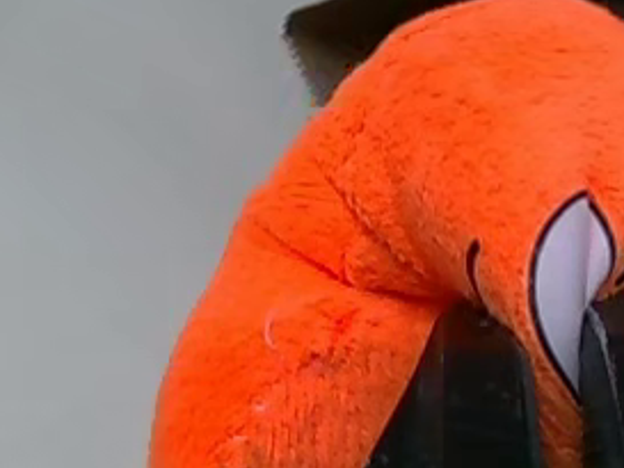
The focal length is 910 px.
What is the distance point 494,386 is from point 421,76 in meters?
0.043

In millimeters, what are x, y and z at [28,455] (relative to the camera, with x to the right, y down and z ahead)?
(-64, 51, 219)

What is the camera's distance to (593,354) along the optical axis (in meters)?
0.077

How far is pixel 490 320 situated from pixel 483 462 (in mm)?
21

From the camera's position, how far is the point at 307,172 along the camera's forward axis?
0.114 m

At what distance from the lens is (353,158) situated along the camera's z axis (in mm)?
109

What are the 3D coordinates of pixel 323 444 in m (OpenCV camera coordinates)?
(0.001, 0.023, 0.100)

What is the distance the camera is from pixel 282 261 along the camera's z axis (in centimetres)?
11.3

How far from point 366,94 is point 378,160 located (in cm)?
1.1

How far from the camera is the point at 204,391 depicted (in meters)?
0.107

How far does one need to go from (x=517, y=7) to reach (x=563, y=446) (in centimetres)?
5.4

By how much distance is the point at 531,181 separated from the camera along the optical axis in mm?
88

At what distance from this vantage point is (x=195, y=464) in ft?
0.340

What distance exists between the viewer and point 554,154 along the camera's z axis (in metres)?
0.090

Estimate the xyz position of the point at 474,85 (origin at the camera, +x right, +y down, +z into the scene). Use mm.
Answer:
(18, -17, 100)

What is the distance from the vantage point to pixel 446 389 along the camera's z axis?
0.075 metres
